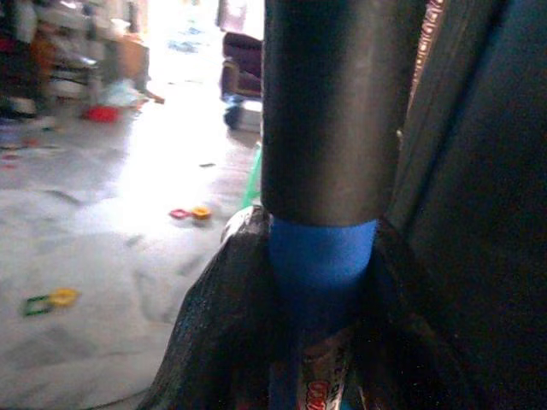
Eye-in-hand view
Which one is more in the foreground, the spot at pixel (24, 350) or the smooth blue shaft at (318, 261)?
the smooth blue shaft at (318, 261)
